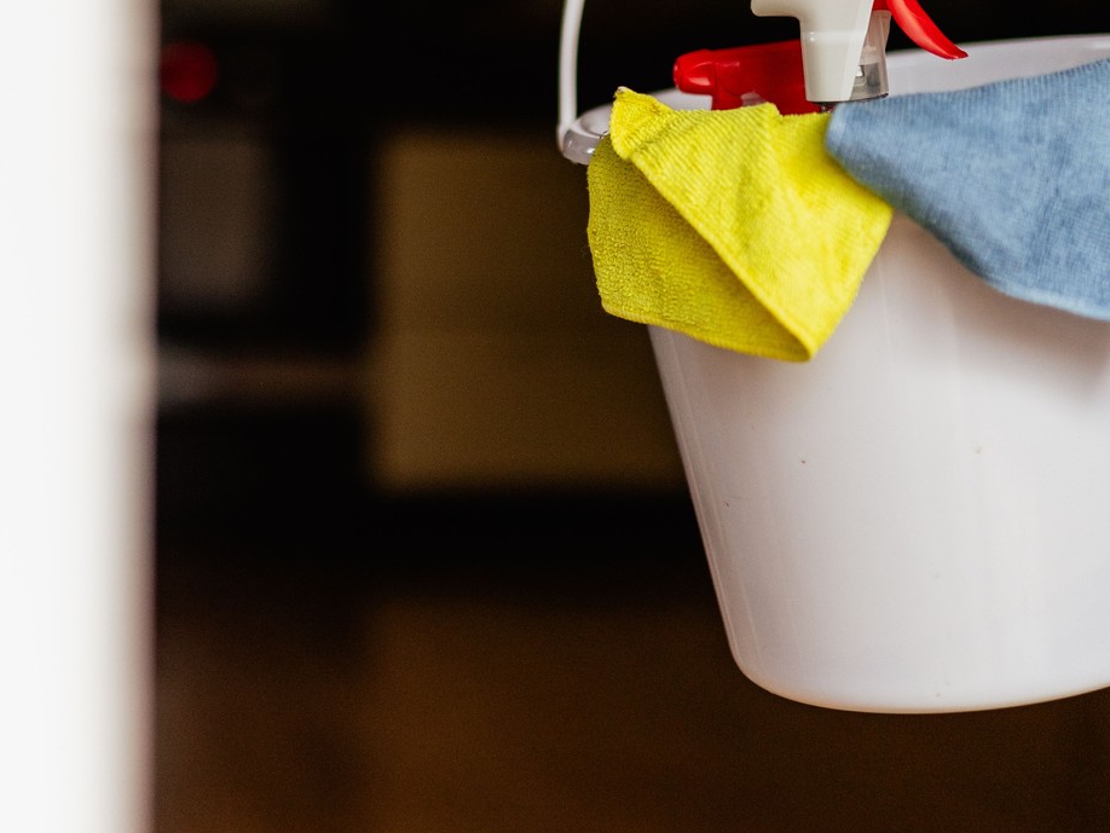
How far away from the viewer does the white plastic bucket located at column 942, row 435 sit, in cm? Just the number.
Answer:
108.6
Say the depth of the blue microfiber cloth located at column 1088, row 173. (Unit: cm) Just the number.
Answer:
103.1
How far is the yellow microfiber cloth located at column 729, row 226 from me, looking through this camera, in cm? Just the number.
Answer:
104.2
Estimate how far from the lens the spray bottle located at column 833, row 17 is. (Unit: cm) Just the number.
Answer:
109.6
